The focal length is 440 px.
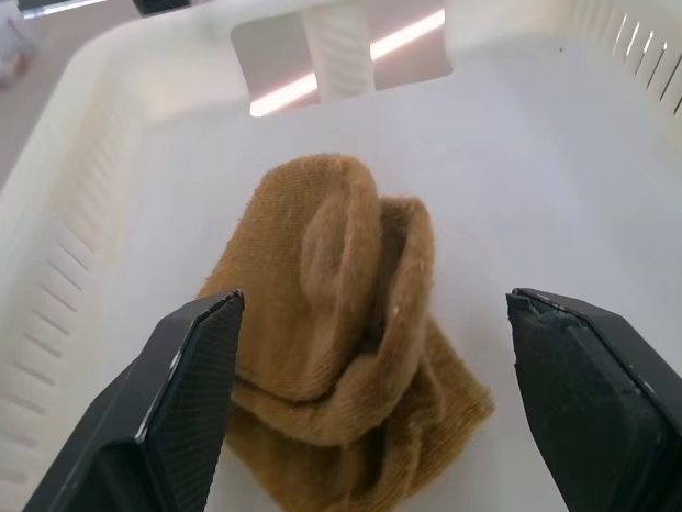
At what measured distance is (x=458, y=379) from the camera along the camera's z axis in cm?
10.2

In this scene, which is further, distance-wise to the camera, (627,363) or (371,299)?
(371,299)

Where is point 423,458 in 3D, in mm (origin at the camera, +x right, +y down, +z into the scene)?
(19, 46, 98)

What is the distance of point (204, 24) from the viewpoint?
0.204m

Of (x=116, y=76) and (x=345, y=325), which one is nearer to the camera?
(x=345, y=325)

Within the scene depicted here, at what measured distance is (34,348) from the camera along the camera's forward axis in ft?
0.437

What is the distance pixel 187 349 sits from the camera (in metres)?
0.069

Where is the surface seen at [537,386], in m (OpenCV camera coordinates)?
(0.038, 0.025, 0.084)

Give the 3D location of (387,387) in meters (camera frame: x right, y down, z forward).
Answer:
(0.009, 0.027, 0.089)

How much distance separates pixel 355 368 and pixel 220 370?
0.030 metres

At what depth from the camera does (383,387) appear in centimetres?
8.9

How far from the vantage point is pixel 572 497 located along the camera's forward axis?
0.231ft

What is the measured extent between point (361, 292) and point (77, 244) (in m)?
0.120

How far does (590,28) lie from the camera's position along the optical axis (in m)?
0.203

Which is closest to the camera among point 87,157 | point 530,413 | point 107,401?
point 107,401

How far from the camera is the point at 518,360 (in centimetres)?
9.1

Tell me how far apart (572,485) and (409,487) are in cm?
3.6

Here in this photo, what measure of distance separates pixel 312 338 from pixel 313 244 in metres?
0.025

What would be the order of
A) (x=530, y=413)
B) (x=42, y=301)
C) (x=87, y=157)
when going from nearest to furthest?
(x=530, y=413)
(x=42, y=301)
(x=87, y=157)

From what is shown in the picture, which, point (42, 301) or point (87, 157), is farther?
point (87, 157)

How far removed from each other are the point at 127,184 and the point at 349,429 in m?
0.160

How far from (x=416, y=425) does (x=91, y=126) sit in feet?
0.579

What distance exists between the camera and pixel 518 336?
0.091 meters
